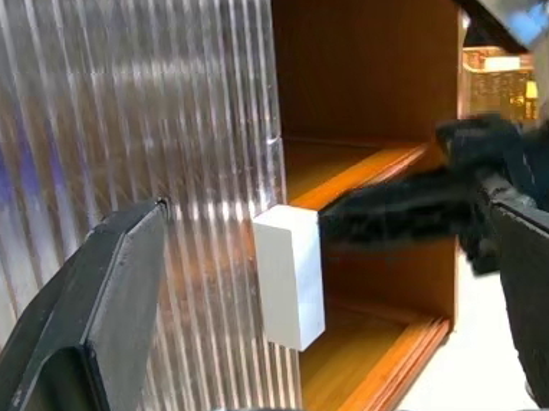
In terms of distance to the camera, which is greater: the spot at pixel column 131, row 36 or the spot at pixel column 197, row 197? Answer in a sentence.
Of the pair the spot at pixel column 131, row 36 and the spot at pixel column 197, row 197, the one farther out is the spot at pixel column 197, row 197.
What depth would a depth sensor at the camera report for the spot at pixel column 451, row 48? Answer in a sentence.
The distance between the camera and the spot at pixel column 451, row 48 comes out to 15.0 inches.
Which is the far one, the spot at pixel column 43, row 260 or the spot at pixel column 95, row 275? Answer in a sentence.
Of the spot at pixel column 43, row 260 and the spot at pixel column 95, row 275, the one farther from the camera is the spot at pixel column 43, row 260.
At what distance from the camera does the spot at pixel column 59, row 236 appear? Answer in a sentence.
Along the camera's viewing axis, the spot at pixel column 59, row 236 is 7.5 inches out.
